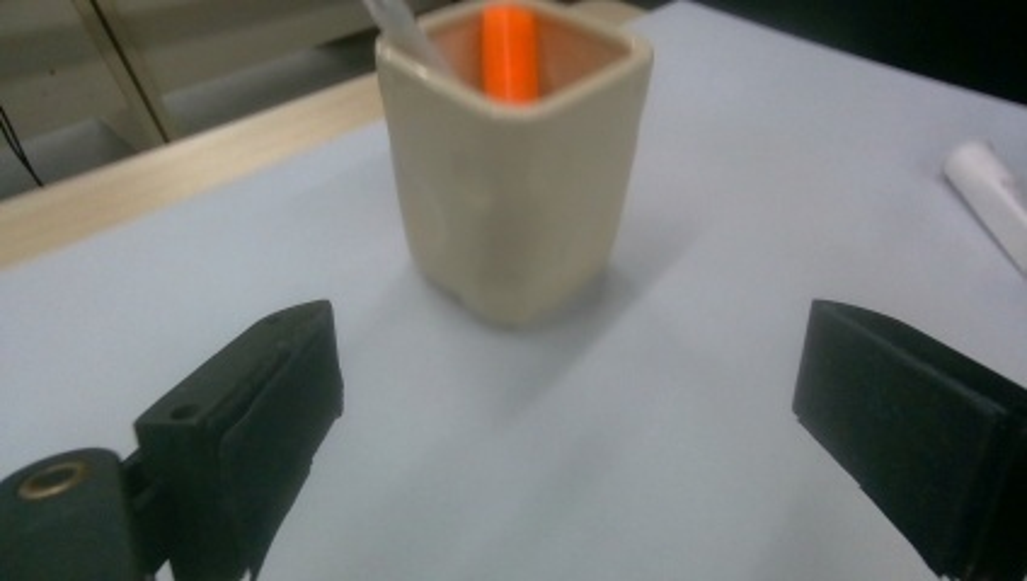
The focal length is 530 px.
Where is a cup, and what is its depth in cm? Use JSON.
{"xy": [512, 170], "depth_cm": 16.6}
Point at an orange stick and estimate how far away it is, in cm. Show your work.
Pixel: (512, 83)
Opposite edges: (483, 54), (536, 54)
Apparent size = 536 - 483 = 53 px
Actual size: about 2.2 cm
Depth = focal length * actual size / apparent size = 530 * 2.2 / 53 = 22.0 cm
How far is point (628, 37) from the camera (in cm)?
19.1
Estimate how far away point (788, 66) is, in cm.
42.8
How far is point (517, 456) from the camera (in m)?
0.196
